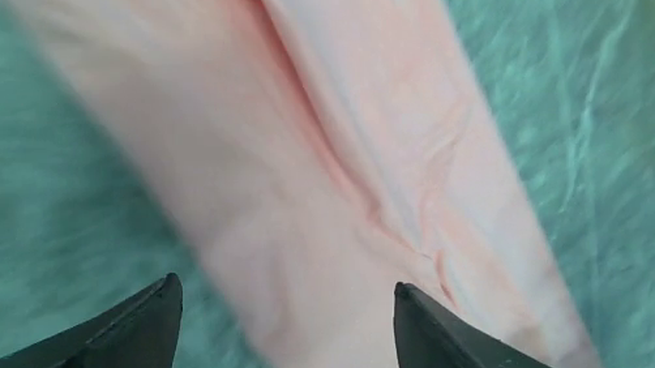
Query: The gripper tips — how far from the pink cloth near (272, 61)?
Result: 6.0 inches
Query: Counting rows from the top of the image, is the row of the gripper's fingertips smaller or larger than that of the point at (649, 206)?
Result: larger
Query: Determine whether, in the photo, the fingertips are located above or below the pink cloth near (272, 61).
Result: below
